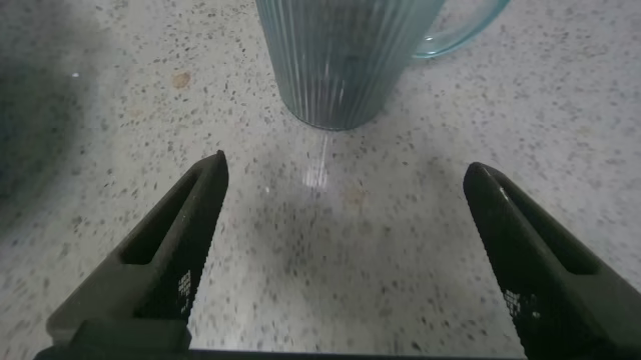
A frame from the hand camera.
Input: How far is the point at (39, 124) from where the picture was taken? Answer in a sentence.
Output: That's 0.195 meters.
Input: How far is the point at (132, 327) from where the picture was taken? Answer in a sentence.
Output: That's 0.061 meters.
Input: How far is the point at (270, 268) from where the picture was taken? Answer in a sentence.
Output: That's 0.178 meters.
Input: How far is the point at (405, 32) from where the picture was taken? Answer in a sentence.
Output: That's 0.128 meters.
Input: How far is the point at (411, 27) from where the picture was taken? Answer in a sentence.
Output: That's 0.127 meters.
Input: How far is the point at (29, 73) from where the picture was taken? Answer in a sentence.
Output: That's 0.205 meters.
